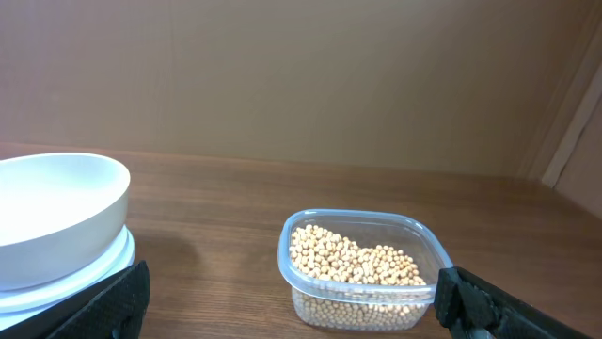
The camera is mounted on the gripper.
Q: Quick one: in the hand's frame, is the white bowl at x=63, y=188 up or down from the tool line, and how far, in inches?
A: 3.7in down
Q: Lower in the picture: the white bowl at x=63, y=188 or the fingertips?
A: the fingertips
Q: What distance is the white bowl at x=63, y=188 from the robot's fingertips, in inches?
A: 14.6in
